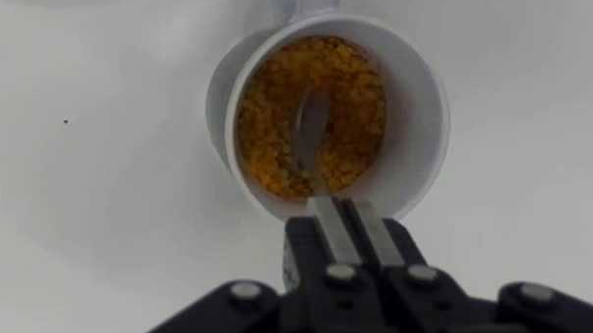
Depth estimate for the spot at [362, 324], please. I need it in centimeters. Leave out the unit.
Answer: 10.9
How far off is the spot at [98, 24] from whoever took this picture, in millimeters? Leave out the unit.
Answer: 328
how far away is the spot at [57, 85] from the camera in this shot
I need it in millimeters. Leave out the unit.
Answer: 328
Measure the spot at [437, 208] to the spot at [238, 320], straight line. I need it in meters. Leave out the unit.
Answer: 0.288
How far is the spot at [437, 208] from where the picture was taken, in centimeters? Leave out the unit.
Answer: 38.5
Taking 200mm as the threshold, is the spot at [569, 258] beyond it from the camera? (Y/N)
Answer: Y
